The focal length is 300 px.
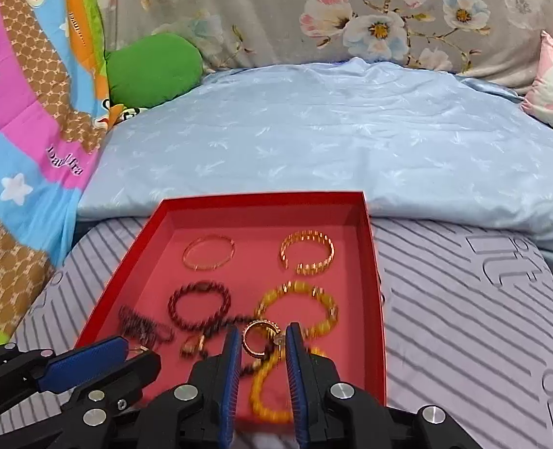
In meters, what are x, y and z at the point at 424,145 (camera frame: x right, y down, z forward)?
(0.239, -0.134, 0.438)

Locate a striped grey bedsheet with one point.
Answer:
[466, 323]

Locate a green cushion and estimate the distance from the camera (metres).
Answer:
(151, 69), 0.827 metres

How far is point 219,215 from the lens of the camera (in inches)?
14.23

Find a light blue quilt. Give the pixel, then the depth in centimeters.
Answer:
(360, 139), 46.3 centimeters

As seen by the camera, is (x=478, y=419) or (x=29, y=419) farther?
(x=29, y=419)

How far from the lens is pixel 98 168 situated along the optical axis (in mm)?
507

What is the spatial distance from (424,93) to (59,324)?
2.992 feet

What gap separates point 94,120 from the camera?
63.3cm

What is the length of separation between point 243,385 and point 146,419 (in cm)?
16.9

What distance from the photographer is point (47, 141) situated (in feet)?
1.507

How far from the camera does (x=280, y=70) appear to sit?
90.9 cm

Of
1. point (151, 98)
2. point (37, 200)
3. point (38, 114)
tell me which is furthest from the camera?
point (151, 98)

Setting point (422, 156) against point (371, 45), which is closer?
point (422, 156)

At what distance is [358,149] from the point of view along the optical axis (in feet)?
1.425

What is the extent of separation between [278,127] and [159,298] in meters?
0.371

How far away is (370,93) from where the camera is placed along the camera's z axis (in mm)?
688

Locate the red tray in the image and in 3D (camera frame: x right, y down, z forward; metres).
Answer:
[374,304], at (0.075, 0.059, 0.214)

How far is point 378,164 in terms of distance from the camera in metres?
0.392

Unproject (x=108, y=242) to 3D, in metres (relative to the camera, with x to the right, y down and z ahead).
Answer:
(-0.242, 0.020, 0.388)

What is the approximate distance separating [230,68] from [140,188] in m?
0.796
